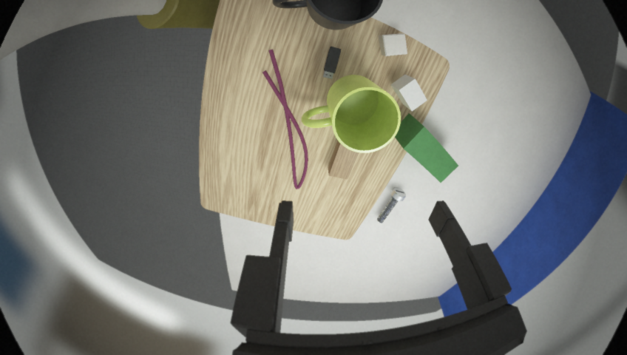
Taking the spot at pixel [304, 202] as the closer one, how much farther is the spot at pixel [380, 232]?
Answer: 63 mm
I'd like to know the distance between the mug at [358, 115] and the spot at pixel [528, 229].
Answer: 784 mm
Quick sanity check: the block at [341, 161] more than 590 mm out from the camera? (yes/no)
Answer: no
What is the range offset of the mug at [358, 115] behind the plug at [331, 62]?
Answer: 54 mm
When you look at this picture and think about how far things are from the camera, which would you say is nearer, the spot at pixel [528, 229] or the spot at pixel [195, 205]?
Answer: the spot at pixel [528, 229]
